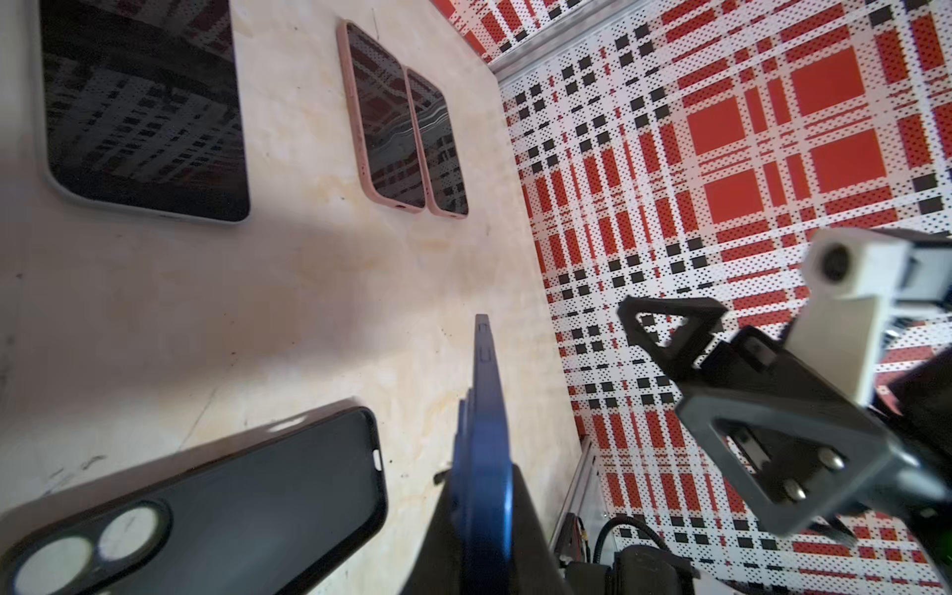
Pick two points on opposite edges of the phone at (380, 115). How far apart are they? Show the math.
True size ≈ 15.2 cm
Opposite edges: (367, 34), (396, 208)
Size in the image = √((396 − 367)² + (208 − 34)²) = 176 px
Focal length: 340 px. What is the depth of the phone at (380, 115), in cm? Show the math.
Distance = focal length × true size ÷ size in the image = 340 × 15.2 ÷ 176 = 29.4 cm
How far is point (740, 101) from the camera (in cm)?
53.8
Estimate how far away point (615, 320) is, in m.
0.649
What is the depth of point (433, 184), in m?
0.349
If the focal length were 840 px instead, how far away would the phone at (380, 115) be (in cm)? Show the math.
Distance = focal length × true size ÷ size in the image = 840 × 15.2 ÷ 176 = 72.5 cm
